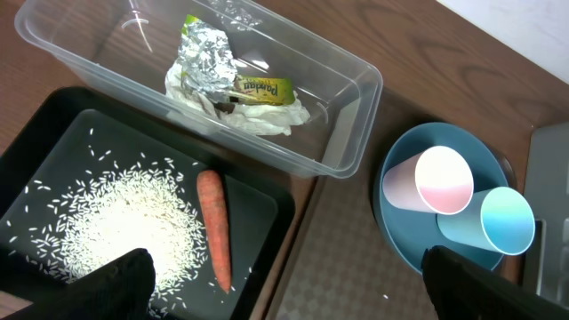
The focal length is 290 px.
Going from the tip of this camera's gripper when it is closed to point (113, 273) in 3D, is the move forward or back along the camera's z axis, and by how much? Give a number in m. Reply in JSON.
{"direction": "back", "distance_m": 0.018}

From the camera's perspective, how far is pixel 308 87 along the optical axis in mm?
376

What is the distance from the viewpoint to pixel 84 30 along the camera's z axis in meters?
0.311

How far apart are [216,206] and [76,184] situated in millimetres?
147

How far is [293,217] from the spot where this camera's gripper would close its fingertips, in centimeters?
24.1

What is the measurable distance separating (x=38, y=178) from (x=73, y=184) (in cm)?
3.2

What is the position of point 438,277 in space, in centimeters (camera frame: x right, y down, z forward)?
(4.5, 3.5, 8.5)

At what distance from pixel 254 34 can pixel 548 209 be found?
0.481 m

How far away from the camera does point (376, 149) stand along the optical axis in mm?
402

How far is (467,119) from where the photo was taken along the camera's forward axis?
457 mm

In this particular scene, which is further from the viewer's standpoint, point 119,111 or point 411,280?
point 411,280

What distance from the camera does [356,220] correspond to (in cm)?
37.3

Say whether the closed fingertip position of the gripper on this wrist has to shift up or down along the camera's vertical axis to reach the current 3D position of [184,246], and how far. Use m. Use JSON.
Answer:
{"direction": "down", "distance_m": 0.060}

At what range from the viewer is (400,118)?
0.423 metres

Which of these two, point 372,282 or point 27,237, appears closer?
point 27,237

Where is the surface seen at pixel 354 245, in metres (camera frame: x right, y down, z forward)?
(0.085, 0.108, 0.365)

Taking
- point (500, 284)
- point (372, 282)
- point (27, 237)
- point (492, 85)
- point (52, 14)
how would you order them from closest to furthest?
point (500, 284)
point (52, 14)
point (27, 237)
point (372, 282)
point (492, 85)

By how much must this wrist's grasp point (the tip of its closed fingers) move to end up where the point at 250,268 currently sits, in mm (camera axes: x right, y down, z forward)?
(-41, 90, 233)

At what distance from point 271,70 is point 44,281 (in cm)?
33.0

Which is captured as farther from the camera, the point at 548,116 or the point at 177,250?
the point at 548,116

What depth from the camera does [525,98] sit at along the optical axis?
502mm

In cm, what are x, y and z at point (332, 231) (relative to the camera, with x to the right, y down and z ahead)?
(5.8, 8.9, 36.1)

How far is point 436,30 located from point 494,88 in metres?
0.141

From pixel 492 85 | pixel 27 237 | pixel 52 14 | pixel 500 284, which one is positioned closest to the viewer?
pixel 500 284

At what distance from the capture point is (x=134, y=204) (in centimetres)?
30.9

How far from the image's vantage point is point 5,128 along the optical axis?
29.4 cm

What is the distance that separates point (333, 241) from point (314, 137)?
0.134m
